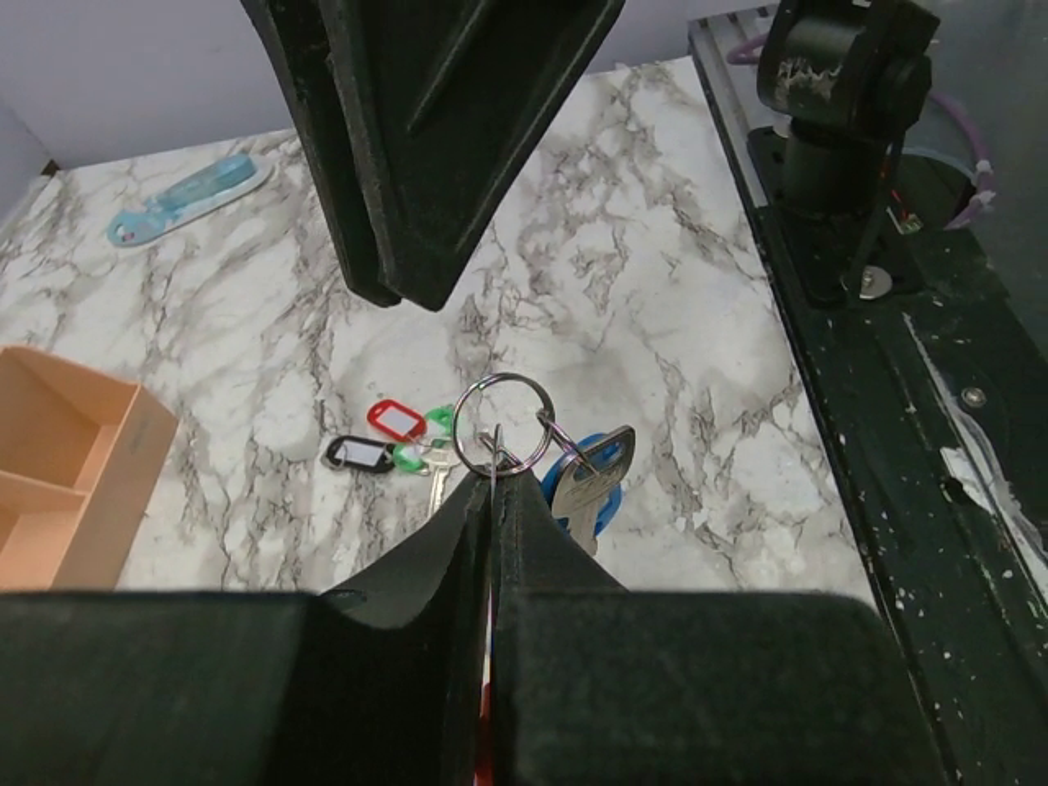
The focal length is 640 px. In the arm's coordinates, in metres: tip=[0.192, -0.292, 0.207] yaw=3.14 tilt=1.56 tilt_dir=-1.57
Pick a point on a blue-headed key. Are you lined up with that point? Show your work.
Blue-headed key: pixel (591, 490)
Where the gripper would land if lowered vertically: (594, 701)
Offset right in the image ~ 0.021 m
Offset up in the image ~ -0.001 m
Image right, in the arm's axes = (cos(yaw), sin(yaw)) = (cos(3.14), sin(3.14)) = (-1.000, 0.002)
Image up, in the arm's axes = (-sin(yaw), cos(yaw)) = (-0.002, -1.000)
Move = offset right * image right + offset up * image up = 0.021 * (-1.000, 0.002) + (-0.001) * (-0.002, -1.000) = (-0.021, 0.001) m
Target = tip + move = (0.192, -0.292) + (-0.021, 0.001) = (0.171, -0.291) m
Distance to move = sqrt((-0.021)**2 + 0.001**2) = 0.021 m
Lined up (within 0.02 m)? 0.021 >= 0.02, so no
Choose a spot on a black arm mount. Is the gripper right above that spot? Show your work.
Black arm mount: pixel (919, 311)
Where the gripper would land if lowered vertically: (594, 701)
Offset right in the image ~ 0.217 m
Offset up in the image ~ 0.207 m
Image right, in the arm's axes = (cos(yaw), sin(yaw)) = (cos(3.14), sin(3.14)) = (-1.000, 0.002)
Image up, in the arm's axes = (-sin(yaw), cos(yaw)) = (-0.002, -1.000)
Move = offset right * image right + offset up * image up = 0.217 * (-1.000, 0.002) + 0.207 * (-0.002, -1.000) = (-0.217, -0.207) m
Target = tip + move = (0.192, -0.292) + (-0.217, -0.207) = (-0.025, -0.499) m
Distance to move = sqrt((-0.217)**2 + (-0.207)**2) = 0.300 m
Lined up (within 0.02 m)? 0.300 >= 0.02, so no
